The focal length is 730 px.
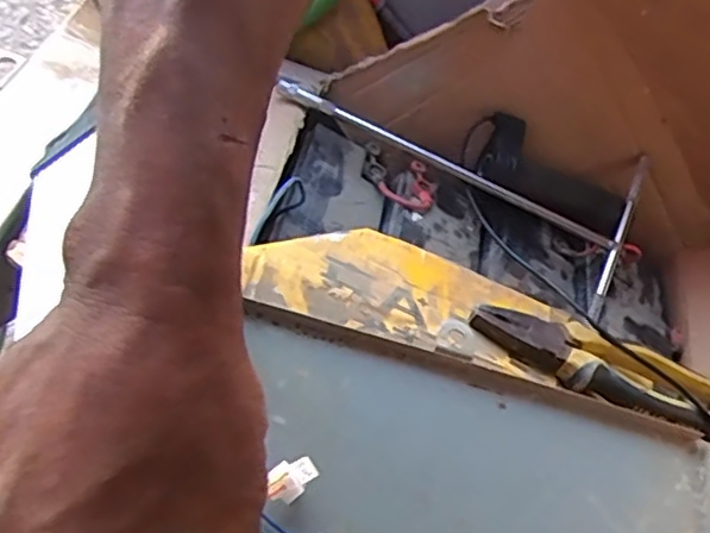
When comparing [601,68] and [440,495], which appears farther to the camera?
[601,68]

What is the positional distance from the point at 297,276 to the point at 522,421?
0.484 feet

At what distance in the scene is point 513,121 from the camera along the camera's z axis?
579mm

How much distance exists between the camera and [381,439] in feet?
1.22

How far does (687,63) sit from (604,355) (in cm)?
23.0

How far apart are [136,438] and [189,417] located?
16 millimetres

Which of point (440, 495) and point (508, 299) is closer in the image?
point (440, 495)

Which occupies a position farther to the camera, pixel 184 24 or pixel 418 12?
pixel 418 12

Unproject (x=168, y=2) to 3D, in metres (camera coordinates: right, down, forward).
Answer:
(-0.058, -0.082, 0.228)

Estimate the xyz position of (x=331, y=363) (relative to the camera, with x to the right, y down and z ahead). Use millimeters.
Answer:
(-12, 51, 384)

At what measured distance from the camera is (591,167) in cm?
61.5

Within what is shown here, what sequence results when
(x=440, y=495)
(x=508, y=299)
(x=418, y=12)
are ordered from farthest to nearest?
(x=418, y=12) → (x=508, y=299) → (x=440, y=495)

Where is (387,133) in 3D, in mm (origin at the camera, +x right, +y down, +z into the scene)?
(26, -105, 575)

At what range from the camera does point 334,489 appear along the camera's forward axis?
0.35 metres

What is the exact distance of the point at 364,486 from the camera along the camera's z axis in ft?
1.17

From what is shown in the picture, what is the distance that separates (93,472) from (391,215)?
1.272ft

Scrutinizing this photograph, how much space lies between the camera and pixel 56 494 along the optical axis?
20.8cm

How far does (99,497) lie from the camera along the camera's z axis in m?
0.21

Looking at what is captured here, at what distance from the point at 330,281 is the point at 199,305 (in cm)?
20.8

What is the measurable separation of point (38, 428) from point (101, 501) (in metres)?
0.03

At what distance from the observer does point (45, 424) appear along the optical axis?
21.5 centimetres

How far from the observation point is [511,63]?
0.57 meters

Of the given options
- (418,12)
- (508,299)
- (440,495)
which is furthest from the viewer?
(418,12)
